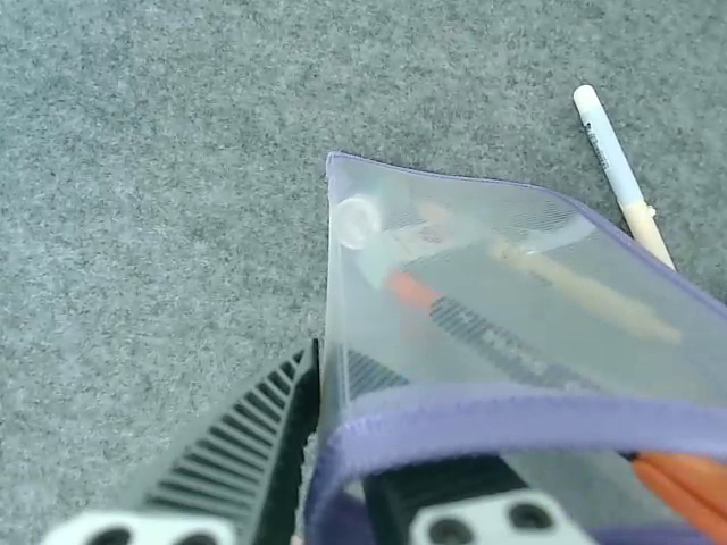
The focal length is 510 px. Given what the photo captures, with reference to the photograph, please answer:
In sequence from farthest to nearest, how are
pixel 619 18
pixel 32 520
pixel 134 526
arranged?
pixel 619 18, pixel 32 520, pixel 134 526

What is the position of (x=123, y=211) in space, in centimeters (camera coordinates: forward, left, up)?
(26.8, 12.4, 3.2)

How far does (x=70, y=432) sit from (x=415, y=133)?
23.5 centimetres

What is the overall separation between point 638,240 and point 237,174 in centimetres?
21.8

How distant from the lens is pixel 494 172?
283mm

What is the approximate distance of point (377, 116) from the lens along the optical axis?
0.281 m

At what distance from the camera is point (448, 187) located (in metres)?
0.265

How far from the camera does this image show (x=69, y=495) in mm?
254

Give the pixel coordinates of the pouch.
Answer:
[489,308]

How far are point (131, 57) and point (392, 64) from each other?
0.140 meters

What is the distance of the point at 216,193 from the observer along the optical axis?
0.272 meters

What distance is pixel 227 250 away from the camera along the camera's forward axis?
0.270m

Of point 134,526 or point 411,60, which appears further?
point 411,60

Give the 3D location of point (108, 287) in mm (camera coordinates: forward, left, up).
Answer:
(264, 130, -8)

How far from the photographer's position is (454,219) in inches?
9.81

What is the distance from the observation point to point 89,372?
26.0 cm

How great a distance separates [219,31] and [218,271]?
0.131 meters

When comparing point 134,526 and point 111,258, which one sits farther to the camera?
point 111,258
